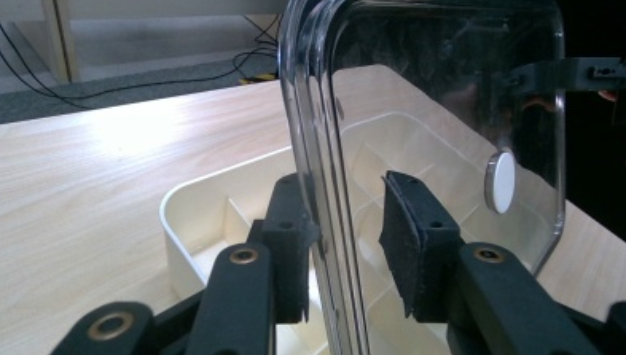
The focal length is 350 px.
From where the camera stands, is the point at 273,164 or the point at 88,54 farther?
the point at 88,54

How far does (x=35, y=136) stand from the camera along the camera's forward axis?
1.023 ft

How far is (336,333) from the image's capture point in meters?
0.096

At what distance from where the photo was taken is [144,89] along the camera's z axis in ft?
4.766

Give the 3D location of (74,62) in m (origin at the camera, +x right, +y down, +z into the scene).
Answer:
(-0.893, -0.429, 1.286)

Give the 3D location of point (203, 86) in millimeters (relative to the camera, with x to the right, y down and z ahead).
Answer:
(-513, -424, 1614)

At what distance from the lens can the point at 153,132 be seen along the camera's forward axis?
359 millimetres

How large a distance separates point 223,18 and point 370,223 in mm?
1859

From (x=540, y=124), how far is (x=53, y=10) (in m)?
1.439

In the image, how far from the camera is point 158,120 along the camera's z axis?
0.375 m

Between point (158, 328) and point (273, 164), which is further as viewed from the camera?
point (273, 164)

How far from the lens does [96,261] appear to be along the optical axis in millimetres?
251

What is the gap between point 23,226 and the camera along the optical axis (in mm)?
253

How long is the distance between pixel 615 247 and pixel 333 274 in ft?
1.866

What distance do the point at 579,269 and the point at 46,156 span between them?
0.584 meters

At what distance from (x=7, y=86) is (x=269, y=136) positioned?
130.7 cm

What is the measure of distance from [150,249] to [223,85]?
1522mm

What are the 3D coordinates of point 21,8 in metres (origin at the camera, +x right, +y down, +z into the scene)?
(-0.913, -0.529, 1.081)

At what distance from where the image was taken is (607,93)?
298mm

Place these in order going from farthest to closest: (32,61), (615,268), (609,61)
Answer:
(32,61) → (615,268) → (609,61)

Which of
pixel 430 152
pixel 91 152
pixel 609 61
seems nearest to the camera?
pixel 430 152

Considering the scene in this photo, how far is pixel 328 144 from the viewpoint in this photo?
8.8cm

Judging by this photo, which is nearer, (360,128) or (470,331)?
(470,331)
